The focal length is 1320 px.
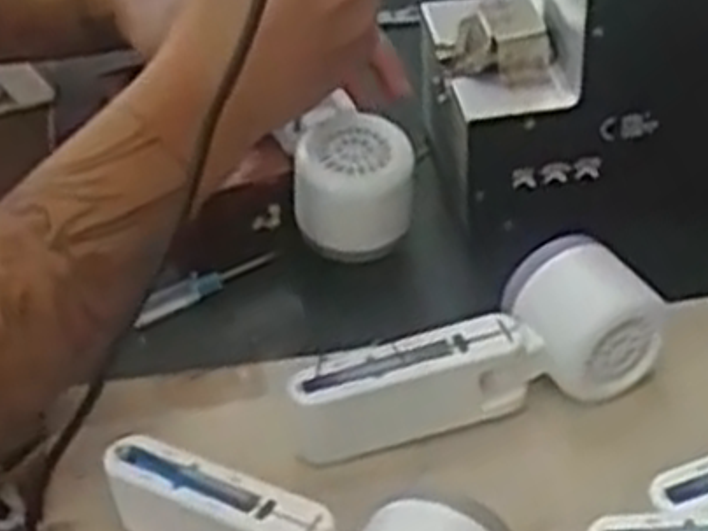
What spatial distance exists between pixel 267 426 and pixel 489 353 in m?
0.108

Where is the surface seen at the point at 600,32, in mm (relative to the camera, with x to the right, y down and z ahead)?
(115, -109, 622)

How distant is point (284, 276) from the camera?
2.261 ft

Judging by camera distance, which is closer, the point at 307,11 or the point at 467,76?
the point at 307,11

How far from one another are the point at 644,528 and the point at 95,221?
0.813 ft

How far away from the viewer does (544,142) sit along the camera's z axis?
25.72 inches

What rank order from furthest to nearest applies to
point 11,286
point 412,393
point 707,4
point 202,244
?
1. point 202,244
2. point 707,4
3. point 412,393
4. point 11,286

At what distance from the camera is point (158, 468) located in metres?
0.524

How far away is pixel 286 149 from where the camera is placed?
67.0cm

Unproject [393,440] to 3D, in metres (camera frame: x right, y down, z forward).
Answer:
(0.017, 0.076, 0.575)

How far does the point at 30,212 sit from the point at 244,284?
6.83 inches

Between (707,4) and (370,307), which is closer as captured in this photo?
(707,4)

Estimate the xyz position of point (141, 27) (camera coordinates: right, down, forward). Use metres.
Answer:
(-0.119, -0.133, 0.734)

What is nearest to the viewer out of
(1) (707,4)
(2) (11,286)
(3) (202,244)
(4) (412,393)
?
(2) (11,286)

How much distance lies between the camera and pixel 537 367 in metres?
0.581

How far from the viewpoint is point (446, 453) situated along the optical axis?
58.0 cm

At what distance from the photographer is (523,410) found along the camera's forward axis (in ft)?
1.932

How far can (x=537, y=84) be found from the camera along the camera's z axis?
668 mm

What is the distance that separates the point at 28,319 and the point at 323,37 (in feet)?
0.590

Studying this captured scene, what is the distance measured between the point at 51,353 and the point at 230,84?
0.128 m

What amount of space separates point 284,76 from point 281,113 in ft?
0.102

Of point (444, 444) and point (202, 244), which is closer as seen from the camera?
point (444, 444)

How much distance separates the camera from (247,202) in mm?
681
